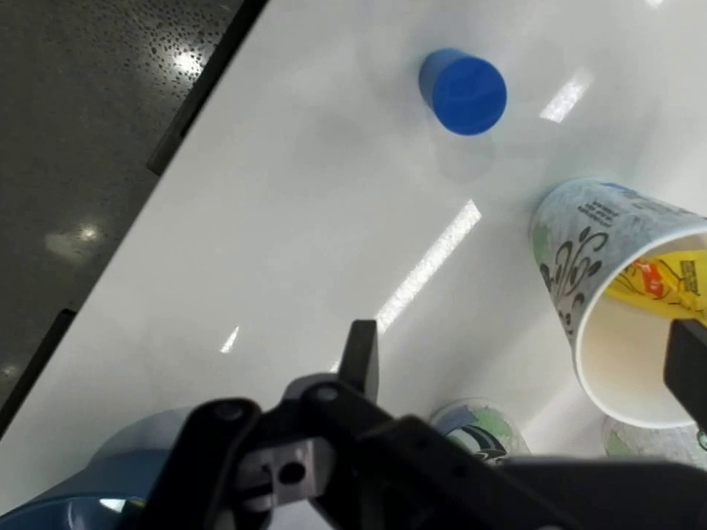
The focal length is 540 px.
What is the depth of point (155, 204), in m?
0.28
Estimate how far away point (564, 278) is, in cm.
22.6
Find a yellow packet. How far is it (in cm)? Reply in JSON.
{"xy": [680, 283], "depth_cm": 25.7}
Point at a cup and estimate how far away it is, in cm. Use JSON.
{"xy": [576, 250], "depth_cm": 22.7}
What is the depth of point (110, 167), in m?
1.09
